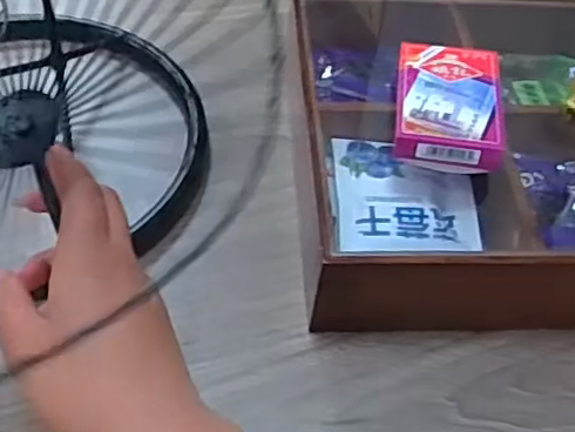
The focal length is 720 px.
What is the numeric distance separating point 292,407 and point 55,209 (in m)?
0.17

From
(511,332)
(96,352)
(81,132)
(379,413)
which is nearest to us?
(96,352)

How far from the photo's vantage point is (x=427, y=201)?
0.44 metres

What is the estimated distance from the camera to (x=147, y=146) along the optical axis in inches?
19.14

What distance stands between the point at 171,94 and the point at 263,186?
0.10 metres

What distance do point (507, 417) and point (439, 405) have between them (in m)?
0.04

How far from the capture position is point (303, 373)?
0.41 m

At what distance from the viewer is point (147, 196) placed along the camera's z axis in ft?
1.51

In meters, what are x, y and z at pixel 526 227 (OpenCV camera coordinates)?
(0.133, 0.006, 0.403)

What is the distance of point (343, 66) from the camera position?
1.763 ft

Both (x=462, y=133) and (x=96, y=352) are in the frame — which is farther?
(x=462, y=133)

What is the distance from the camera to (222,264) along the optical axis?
1.479 ft

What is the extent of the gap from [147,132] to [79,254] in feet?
0.62

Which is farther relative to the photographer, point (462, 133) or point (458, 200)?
point (458, 200)

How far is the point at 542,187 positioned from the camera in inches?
17.69

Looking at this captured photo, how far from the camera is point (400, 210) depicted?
430mm

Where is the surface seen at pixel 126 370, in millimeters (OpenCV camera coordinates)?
(-66, 63, 296)

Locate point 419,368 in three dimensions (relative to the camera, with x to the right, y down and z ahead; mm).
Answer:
(75, 86, 414)

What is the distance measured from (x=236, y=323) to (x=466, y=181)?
0.17 m

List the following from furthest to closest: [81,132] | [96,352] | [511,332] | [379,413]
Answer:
[81,132], [511,332], [379,413], [96,352]

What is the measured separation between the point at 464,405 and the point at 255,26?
13.79 inches

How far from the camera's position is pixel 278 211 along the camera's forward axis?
0.48 m

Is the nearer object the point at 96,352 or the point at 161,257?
the point at 96,352
